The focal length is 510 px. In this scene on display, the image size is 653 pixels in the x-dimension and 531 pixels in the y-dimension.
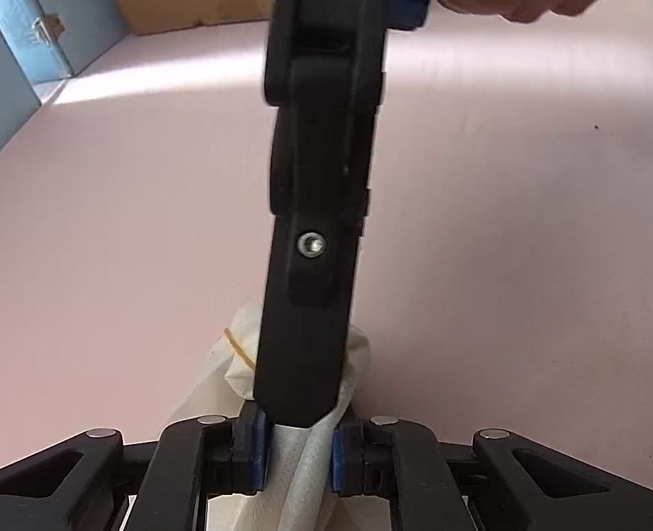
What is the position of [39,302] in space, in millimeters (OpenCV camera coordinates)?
(-149, 19, 234)

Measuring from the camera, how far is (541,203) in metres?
0.20

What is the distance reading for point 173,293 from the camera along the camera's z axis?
0.22 metres

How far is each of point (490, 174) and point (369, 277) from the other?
0.08 m

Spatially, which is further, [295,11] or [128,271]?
[128,271]

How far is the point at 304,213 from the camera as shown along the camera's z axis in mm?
95

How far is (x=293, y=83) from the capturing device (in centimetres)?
8.2

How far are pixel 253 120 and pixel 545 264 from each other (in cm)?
19.3

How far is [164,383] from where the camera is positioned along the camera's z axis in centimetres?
18.6

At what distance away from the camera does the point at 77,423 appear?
0.591 feet

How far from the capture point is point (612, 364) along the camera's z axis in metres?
0.15

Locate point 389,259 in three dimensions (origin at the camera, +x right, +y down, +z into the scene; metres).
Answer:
(0.025, -0.002, 0.203)

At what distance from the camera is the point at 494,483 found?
0.08m

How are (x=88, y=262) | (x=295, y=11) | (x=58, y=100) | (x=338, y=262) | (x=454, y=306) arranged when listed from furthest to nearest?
(x=58, y=100), (x=88, y=262), (x=454, y=306), (x=338, y=262), (x=295, y=11)

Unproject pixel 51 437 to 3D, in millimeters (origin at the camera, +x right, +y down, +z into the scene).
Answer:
(-112, 70, 177)

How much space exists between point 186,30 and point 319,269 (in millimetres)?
444

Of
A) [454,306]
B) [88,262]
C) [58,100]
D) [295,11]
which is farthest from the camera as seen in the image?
[58,100]

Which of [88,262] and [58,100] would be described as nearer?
[88,262]

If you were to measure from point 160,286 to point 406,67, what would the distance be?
202mm

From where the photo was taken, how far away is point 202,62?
1.249ft

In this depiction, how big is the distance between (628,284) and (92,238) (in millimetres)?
260

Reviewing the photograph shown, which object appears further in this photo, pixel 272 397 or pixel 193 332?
pixel 193 332

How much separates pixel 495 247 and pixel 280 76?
0.14 m
